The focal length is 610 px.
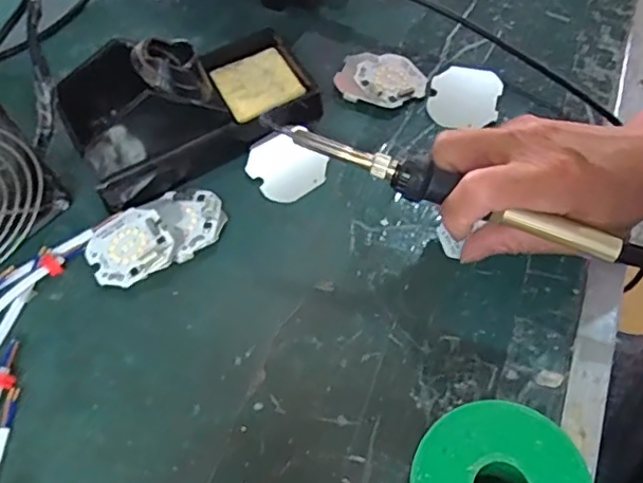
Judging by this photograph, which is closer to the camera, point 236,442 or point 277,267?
point 236,442

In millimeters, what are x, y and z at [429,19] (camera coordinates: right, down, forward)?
(81, -166, 448)

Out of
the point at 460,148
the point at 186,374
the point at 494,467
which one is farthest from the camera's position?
the point at 186,374

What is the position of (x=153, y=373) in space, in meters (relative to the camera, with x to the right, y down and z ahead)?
(-0.090, 0.071, 0.338)

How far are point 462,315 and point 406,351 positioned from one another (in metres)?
0.038

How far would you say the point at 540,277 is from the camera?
1.147ft

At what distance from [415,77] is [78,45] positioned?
10.01 inches

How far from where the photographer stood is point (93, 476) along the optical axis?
1.033ft

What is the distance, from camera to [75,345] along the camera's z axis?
1.131 feet

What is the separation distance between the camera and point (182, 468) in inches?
12.38

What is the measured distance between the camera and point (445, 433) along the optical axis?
24.9cm

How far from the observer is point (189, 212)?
0.376 meters

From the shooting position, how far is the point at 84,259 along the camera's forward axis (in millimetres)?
368

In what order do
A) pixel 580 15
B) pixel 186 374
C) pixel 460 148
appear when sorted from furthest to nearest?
pixel 580 15 → pixel 186 374 → pixel 460 148

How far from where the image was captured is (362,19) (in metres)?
0.454

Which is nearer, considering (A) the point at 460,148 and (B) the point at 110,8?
(A) the point at 460,148

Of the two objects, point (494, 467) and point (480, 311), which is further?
point (480, 311)

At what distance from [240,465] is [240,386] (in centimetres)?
4.0

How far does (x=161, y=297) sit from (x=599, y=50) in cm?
34.5

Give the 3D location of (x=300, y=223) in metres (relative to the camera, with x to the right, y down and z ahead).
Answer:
(-0.012, -0.011, 0.377)

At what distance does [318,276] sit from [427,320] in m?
0.067

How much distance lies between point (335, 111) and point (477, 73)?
0.327ft

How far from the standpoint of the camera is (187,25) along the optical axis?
0.457 m
